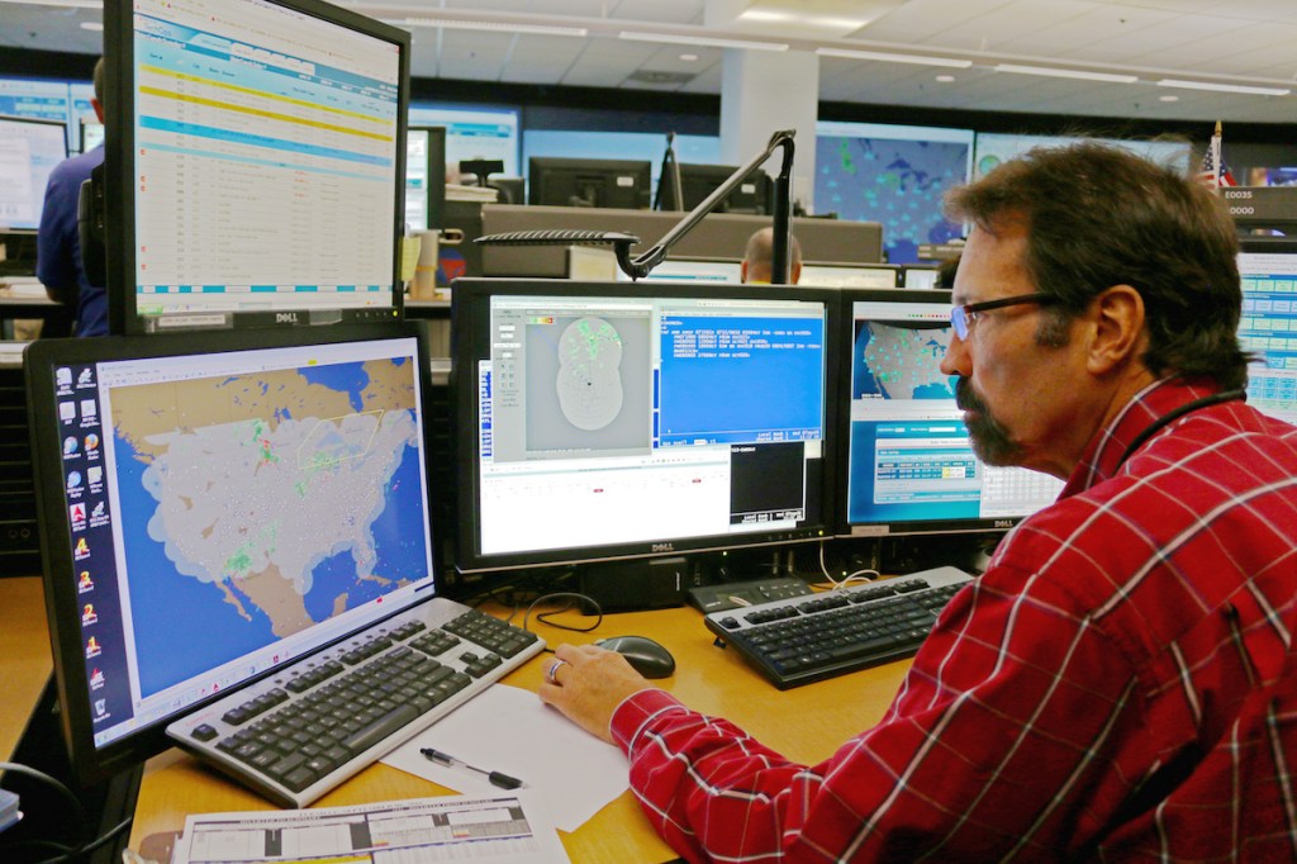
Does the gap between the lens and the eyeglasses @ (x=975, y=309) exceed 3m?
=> no
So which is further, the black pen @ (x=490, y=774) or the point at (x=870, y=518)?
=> My answer is the point at (x=870, y=518).
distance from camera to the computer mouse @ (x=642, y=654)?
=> I'd estimate 1.67m.
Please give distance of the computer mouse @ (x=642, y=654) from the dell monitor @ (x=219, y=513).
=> My estimate is 0.52m.
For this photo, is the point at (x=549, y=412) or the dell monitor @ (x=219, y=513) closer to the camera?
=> The dell monitor @ (x=219, y=513) is closest.
